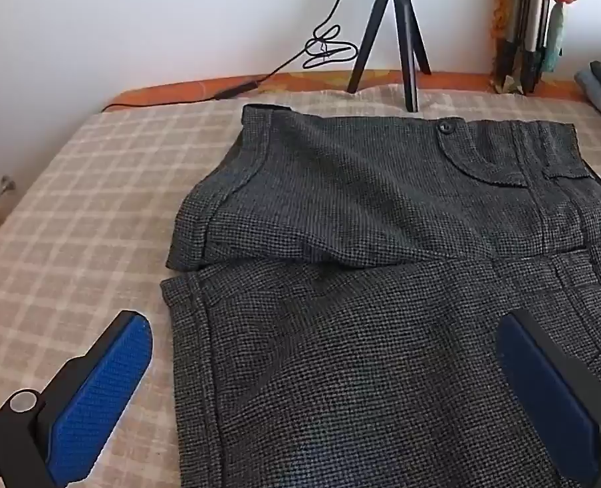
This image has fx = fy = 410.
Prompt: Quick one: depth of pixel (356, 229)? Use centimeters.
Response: about 29.9cm

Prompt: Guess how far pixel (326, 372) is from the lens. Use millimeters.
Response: about 225mm

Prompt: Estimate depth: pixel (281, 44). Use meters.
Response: about 0.566m

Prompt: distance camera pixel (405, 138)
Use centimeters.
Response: about 40.5cm

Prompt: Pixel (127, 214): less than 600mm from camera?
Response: yes

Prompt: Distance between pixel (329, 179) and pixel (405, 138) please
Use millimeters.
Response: about 105mm

